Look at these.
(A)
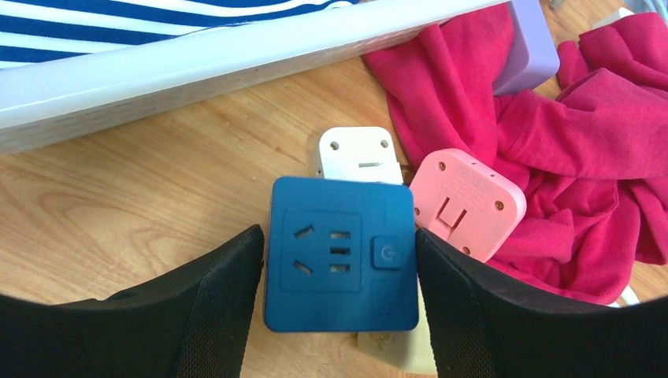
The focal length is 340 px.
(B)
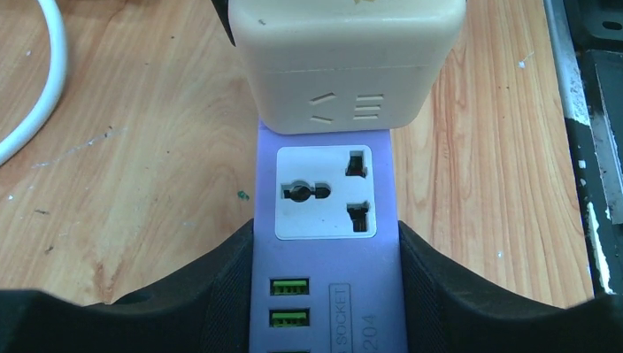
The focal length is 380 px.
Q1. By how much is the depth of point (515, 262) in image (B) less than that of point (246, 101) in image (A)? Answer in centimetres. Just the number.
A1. 5.2

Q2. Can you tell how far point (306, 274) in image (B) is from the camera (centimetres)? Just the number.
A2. 12.1

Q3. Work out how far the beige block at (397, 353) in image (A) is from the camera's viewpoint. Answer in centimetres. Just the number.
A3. 16.0

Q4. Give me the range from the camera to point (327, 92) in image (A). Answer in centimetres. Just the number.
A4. 23.5

